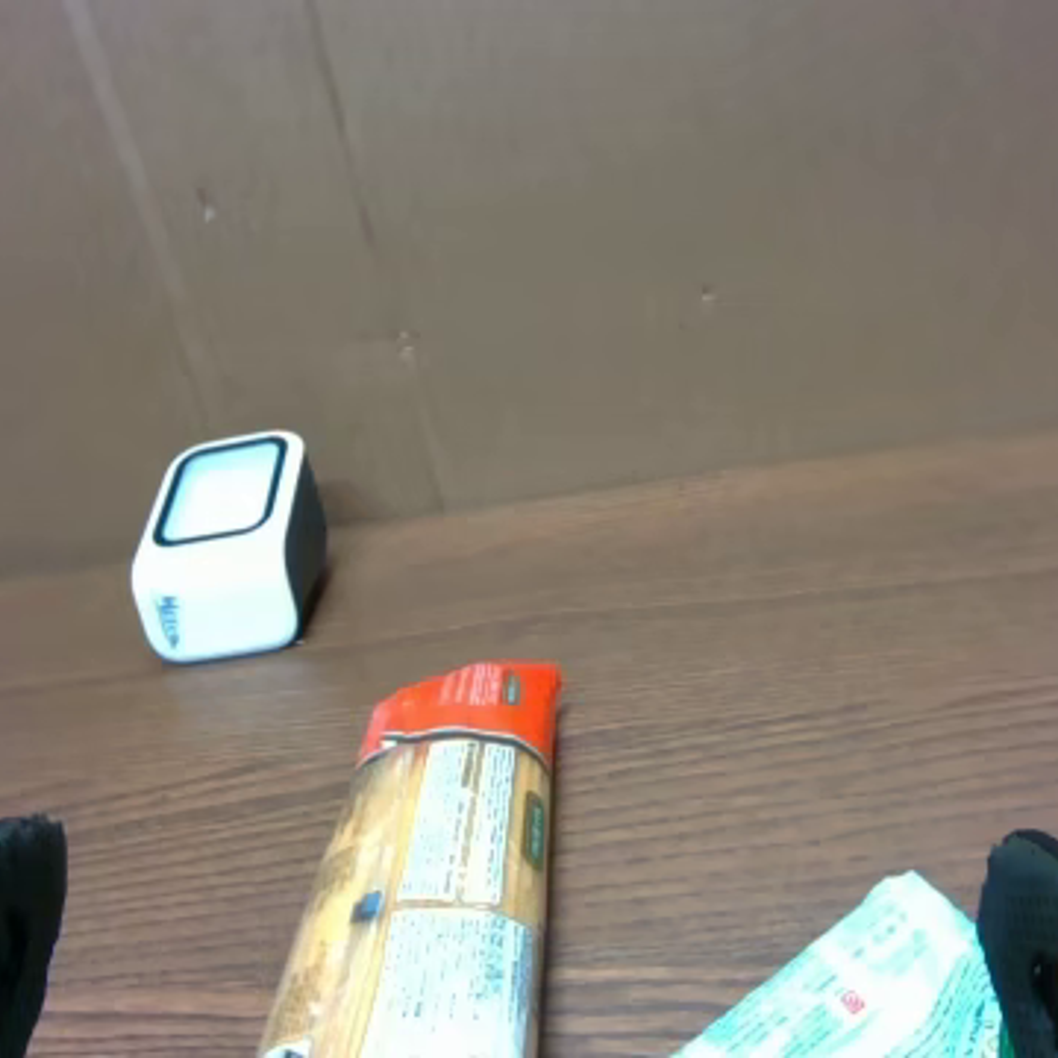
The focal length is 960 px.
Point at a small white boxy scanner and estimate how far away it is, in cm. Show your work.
Location: (233, 545)
Edges: (139, 546), (324, 546)
Size in the image = 324 - 139 = 185 px
Real size ≈ 10.3 cm
Depth = focal length · real size / size in the image = 960 · 10.3 / 185 = 53.4 cm
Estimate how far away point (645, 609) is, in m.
0.49
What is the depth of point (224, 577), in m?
0.51
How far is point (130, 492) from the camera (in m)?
0.69
